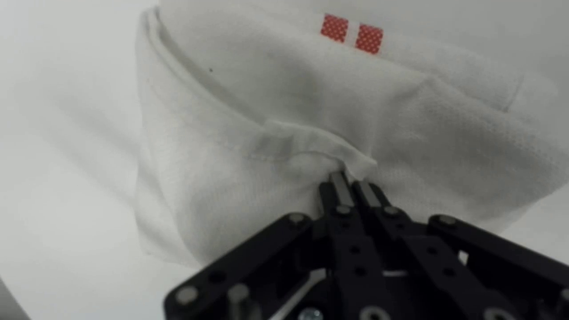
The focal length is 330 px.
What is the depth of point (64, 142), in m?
0.190
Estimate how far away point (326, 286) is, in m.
0.095
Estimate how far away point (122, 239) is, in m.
0.218
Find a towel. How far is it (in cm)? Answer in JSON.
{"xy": [293, 94], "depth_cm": 15.9}
